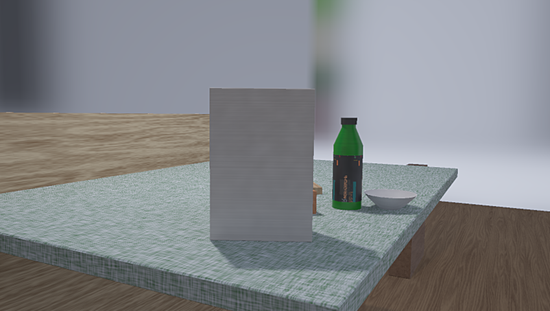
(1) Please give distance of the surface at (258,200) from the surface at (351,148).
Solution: 26.4 cm
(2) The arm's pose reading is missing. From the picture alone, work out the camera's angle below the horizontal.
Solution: 5°
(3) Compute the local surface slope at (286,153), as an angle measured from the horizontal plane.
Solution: 90°
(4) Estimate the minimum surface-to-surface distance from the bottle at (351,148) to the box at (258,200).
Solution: 16.0 cm
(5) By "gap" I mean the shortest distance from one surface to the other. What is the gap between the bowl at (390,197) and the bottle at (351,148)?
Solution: 0.5 cm
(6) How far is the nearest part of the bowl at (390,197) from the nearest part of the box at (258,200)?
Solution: 18.5 cm
